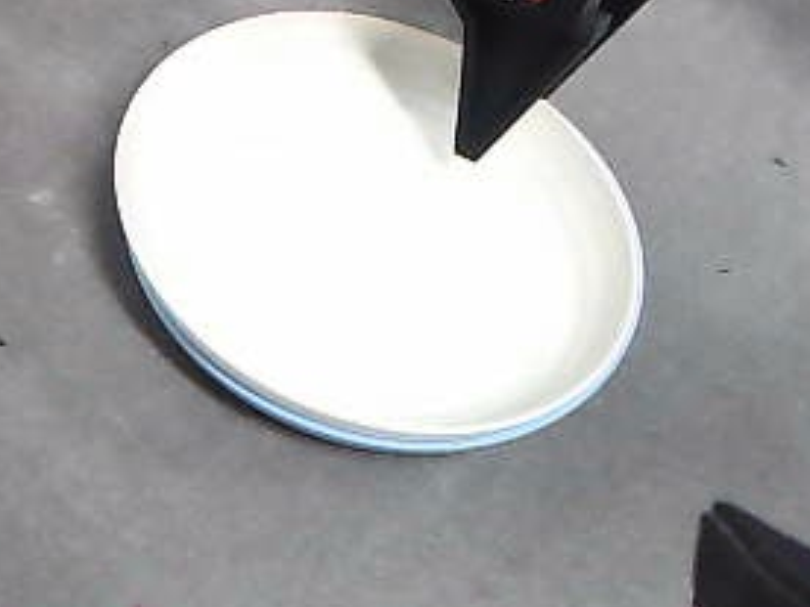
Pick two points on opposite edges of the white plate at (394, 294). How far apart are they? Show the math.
Real size ≈ 20.4 cm
Edges: (140, 87), (599, 383)
Size in pixels = √((599 − 140)² + (383 − 87)²) = 546 px
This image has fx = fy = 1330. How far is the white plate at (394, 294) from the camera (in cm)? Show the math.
Depth = focal length × real size ÷ size in pixels = 1330 × 20.4 ÷ 546 = 49.7 cm
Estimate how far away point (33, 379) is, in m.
0.472
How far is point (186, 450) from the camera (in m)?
0.463
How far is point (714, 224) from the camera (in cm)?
56.1
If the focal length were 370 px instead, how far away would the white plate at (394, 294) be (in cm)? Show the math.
Depth = focal length × real size ÷ size in pixels = 370 × 20.4 ÷ 546 = 13.8 cm
